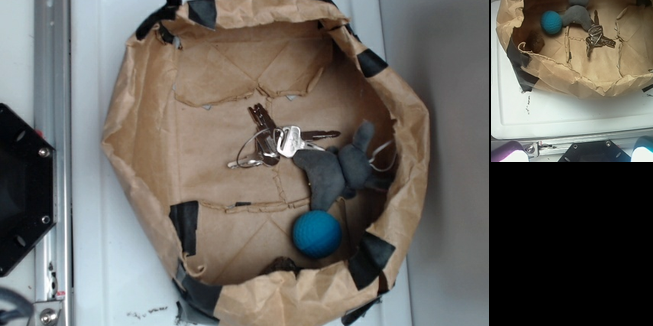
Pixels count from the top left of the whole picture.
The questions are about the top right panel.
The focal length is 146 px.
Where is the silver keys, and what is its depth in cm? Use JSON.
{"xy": [596, 38], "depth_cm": 28.4}
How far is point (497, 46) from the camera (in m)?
0.29
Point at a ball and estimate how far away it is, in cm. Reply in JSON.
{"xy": [551, 23], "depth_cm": 25.5}
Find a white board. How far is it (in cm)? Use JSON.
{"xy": [586, 116], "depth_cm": 27.9}
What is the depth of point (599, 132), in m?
0.28
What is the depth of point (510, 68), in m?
0.29
